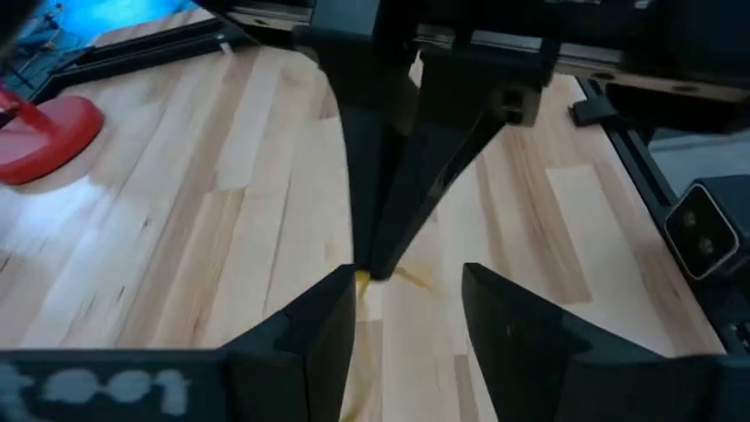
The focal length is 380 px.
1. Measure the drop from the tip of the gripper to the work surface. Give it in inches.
The fingertips are 5.5 inches off the work surface.
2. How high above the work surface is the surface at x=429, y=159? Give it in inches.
Relative to the work surface, the height of the surface at x=429, y=159 is 6.1 inches.
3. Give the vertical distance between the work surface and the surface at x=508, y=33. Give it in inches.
Relative to the work surface, the height of the surface at x=508, y=33 is 7.0 inches.
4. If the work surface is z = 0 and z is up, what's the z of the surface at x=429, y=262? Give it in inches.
The surface at x=429, y=262 is 0.0 inches above the work surface.
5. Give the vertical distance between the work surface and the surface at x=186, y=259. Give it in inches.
Measured up from the work surface, the surface at x=186, y=259 is at 0.0 inches.
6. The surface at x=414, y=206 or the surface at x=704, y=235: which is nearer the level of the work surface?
The one that's lower is the surface at x=704, y=235.
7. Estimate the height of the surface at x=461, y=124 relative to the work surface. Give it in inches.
Relative to the work surface, the height of the surface at x=461, y=124 is 6.5 inches.
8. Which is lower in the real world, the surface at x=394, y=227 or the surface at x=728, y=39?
Of the surface at x=394, y=227 and the surface at x=728, y=39, the surface at x=394, y=227 is lower.
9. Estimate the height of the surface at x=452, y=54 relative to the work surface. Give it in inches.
The surface at x=452, y=54 is 7.2 inches above the work surface.
